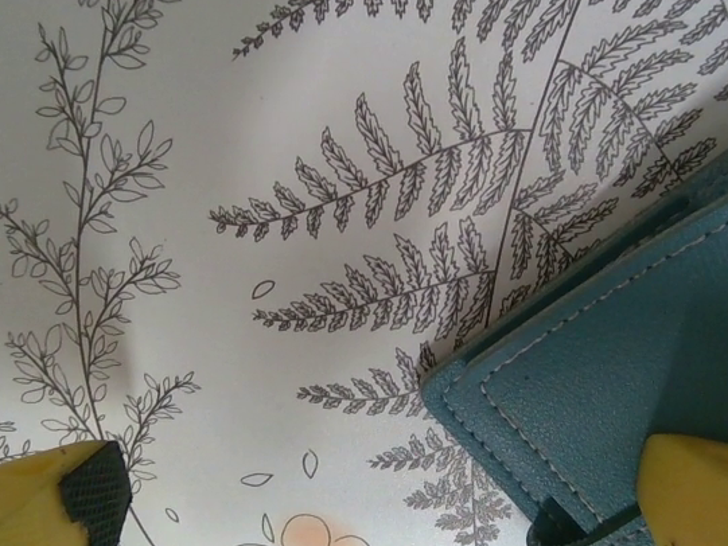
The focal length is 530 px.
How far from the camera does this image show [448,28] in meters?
0.080

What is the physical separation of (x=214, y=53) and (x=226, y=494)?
0.086m

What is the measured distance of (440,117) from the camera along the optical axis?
83 millimetres

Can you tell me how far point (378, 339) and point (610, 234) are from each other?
0.044 meters

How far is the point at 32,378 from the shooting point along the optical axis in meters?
0.105

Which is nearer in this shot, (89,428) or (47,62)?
(47,62)

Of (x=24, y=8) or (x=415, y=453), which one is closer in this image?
(x=24, y=8)

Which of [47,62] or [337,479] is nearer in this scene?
[47,62]

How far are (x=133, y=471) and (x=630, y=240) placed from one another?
106 mm

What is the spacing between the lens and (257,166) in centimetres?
8.8

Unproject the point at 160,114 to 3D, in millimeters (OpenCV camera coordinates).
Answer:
(-33, -26, 87)

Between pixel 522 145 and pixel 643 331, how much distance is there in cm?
3.6

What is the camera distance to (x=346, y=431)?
0.103 meters

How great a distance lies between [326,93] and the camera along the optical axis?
3.28 inches

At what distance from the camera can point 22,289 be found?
0.101 meters

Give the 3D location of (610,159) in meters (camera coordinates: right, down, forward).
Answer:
(0.041, -0.019, 0.085)

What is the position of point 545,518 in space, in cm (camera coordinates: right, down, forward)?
(3.5, 4.7, 10.1)

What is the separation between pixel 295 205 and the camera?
0.090 metres

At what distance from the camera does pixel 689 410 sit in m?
0.087

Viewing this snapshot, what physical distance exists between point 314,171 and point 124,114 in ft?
0.108

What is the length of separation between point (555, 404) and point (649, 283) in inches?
1.04
